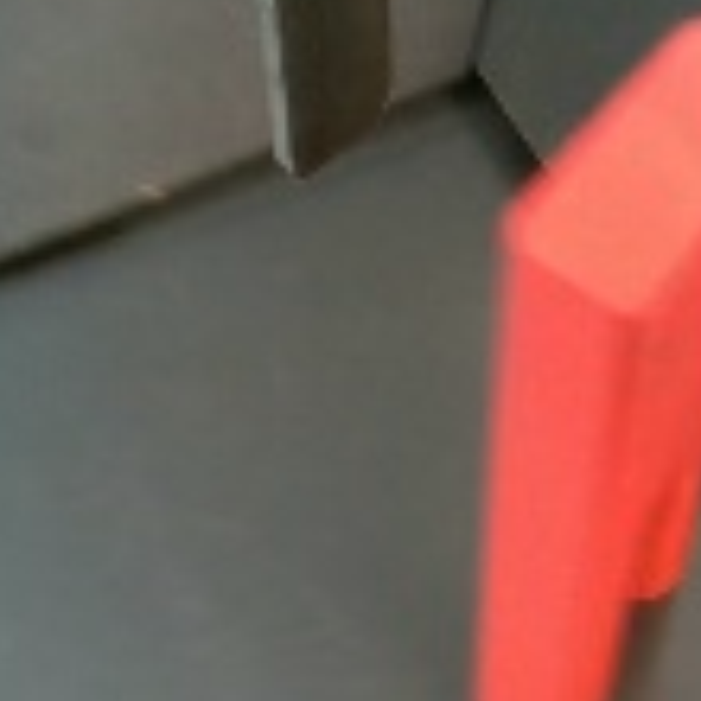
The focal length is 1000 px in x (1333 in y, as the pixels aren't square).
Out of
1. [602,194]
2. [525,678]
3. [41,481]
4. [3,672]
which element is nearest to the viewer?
[602,194]

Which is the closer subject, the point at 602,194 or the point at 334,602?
the point at 602,194

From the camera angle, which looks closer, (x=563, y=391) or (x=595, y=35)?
(x=563, y=391)

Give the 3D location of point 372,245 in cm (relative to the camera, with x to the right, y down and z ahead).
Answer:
(0.7, -2.3, 29.8)

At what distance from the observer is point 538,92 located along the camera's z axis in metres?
0.311

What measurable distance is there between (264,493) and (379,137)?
11.3cm

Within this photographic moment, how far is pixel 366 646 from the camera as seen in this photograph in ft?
0.736

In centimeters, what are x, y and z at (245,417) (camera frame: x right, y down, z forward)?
(-2.7, 1.3, 26.4)

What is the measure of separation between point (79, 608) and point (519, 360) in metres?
0.126

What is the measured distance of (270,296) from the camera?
289 mm

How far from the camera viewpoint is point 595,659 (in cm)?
19.3

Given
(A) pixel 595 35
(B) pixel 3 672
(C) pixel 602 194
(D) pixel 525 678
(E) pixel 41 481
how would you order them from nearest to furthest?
(C) pixel 602 194, (D) pixel 525 678, (B) pixel 3 672, (E) pixel 41 481, (A) pixel 595 35

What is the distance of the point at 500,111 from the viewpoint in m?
0.331

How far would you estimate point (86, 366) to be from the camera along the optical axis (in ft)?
0.907

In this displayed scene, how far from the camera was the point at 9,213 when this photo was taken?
11.49 inches

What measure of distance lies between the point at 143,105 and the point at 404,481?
0.117 metres

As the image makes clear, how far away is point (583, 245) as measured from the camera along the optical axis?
0.145 m

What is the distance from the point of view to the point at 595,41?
0.976 feet

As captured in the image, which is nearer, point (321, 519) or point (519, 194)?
point (321, 519)

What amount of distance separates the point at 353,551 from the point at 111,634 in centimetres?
5.7

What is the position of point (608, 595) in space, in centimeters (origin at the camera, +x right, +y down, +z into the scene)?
(4.9, 3.5, 18.2)

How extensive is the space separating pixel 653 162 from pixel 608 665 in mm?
88

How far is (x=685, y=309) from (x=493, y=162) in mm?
171
